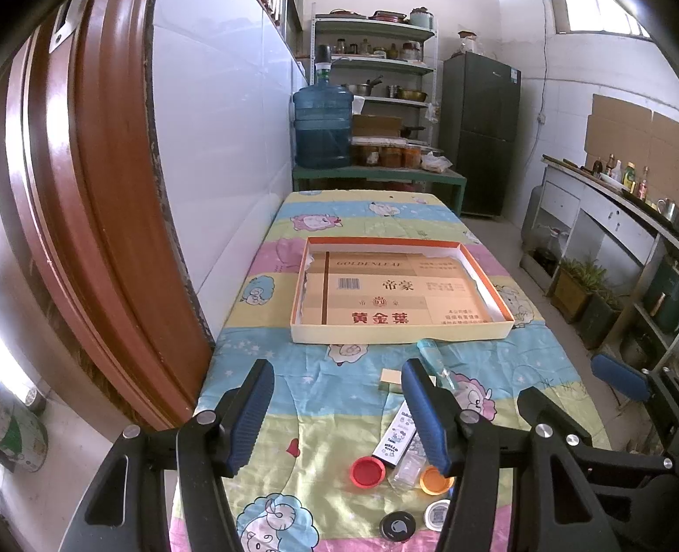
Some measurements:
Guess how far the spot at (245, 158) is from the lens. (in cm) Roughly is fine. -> 44
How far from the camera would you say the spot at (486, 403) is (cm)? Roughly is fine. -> 24
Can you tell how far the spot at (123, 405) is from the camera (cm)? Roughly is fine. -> 29
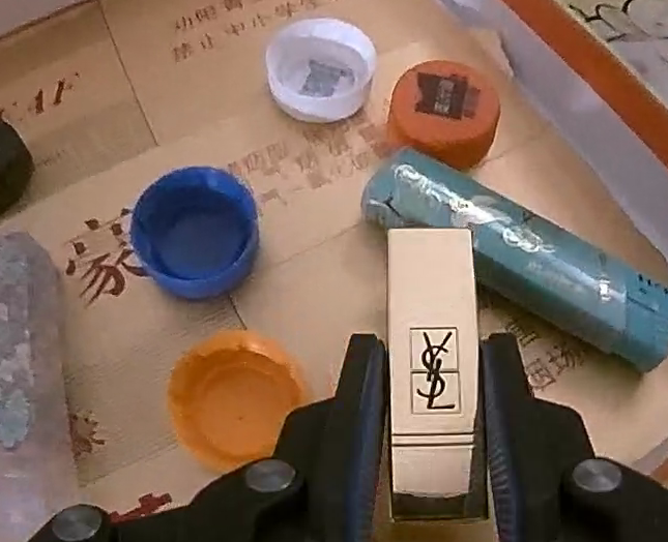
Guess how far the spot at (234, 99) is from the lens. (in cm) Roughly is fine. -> 18
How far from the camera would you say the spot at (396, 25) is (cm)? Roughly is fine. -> 19
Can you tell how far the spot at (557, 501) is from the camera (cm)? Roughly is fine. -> 8
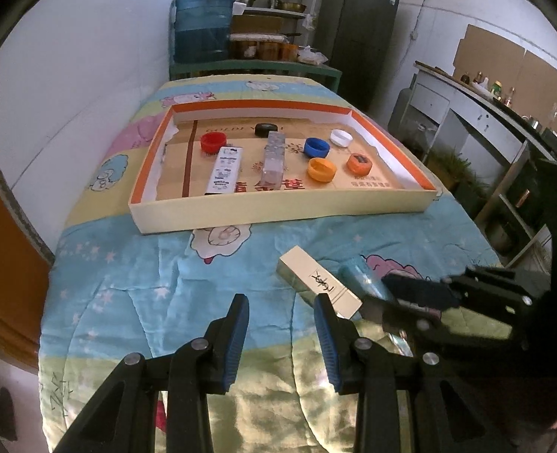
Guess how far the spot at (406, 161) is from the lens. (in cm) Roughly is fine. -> 25
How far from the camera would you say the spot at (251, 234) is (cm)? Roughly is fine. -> 17
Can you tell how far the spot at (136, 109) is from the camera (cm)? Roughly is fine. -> 38
